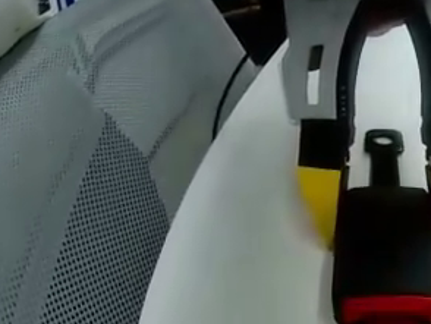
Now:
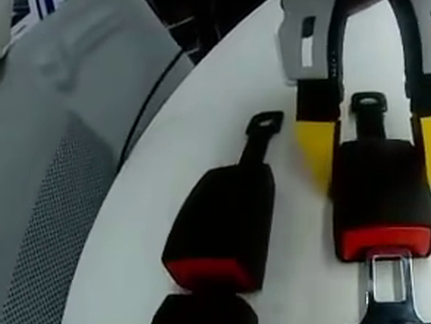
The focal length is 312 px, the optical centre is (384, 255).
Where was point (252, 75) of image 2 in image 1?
hidden
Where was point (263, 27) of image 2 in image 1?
hidden
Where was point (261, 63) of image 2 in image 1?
hidden
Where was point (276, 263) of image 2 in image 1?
out of view
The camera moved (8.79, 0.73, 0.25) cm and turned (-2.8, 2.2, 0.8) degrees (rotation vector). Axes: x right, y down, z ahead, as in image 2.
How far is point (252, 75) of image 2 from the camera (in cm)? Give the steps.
Match in image 1: hidden, so can't triangulate
Estimated depth ≈ 28.0 cm
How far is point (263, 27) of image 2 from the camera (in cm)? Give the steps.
Match in image 1: hidden, so can't triangulate
Estimated depth ≈ 37.7 cm
